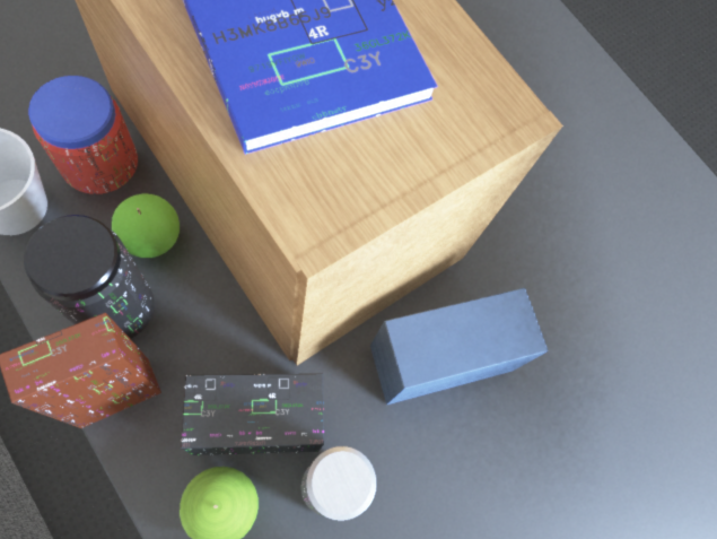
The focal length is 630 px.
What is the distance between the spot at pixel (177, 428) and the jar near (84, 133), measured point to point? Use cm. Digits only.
28.7
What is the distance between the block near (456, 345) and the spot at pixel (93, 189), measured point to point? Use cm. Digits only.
40.4
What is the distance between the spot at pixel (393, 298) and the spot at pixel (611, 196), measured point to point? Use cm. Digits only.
31.1
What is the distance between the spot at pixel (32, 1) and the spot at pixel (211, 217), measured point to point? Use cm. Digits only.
40.3
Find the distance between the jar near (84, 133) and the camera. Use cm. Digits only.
57.9
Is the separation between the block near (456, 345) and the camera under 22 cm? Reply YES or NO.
NO
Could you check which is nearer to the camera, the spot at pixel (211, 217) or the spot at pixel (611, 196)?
spot at pixel (211, 217)
